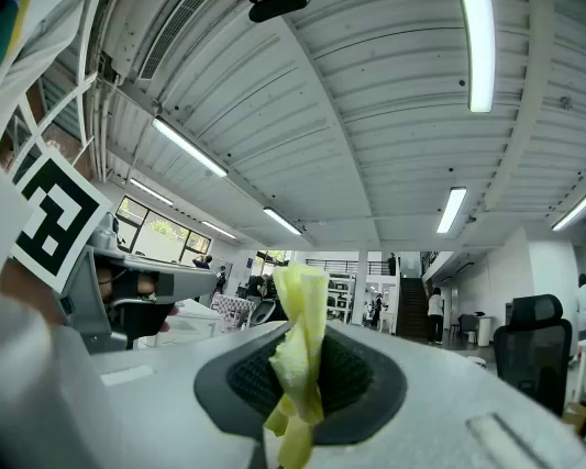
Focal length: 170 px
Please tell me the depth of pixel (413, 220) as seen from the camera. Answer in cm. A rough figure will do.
The camera is 281 centimeters from pixel (413, 220).
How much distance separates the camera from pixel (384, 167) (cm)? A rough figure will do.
196 centimeters, roughly.
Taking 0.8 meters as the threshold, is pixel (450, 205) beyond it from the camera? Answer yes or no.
Yes
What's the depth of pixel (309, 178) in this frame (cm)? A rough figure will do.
Estimated at 255 centimeters.
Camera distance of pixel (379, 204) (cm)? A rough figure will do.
Somewhere near 270 centimeters.
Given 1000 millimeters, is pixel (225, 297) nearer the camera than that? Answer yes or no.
No
